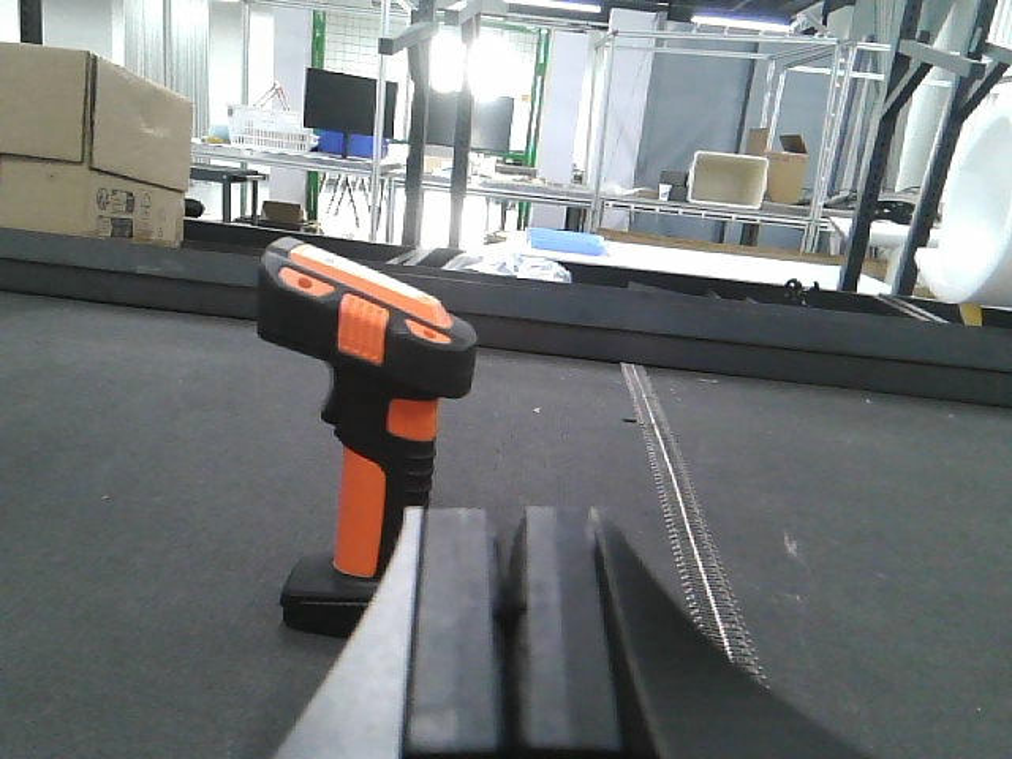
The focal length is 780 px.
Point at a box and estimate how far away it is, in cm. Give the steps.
Position in the image: (48, 196)
Opposite edges: (87, 235), (94, 170)
Apparent span = √((94 − 87)² + (235 − 170)²) = 65 px
Actual span ≈ 7.8 cm
Distance = focal length × actual span ÷ apparent span = 780 × 7.8 ÷ 65 = 93.6 cm
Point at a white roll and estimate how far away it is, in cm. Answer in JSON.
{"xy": [968, 269], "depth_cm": 133.4}
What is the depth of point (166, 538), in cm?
44.8
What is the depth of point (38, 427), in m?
0.578
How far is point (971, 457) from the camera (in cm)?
71.4
